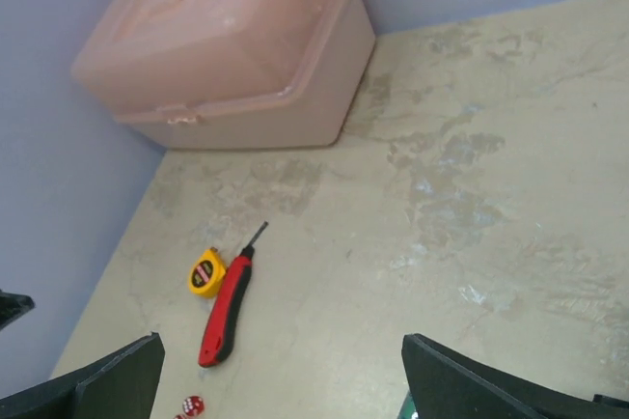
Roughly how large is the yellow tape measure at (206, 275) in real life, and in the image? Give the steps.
Actual size ≈ 6.3 cm
Opposite edges: (199, 294), (216, 250)
Size in pixels = √((216 − 199)² + (294 − 250)²) = 47 px
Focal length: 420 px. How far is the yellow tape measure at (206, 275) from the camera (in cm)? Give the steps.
Distance = focal length × actual size / size in pixels = 420 × 6.3 / 47 = 56.3 cm
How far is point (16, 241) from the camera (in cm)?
66.3
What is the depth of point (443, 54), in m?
0.517
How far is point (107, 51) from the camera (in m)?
0.577
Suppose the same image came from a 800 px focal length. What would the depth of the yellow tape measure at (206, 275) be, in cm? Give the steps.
Distance = focal length × actual size / size in pixels = 800 × 6.3 / 47 = 107.2 cm
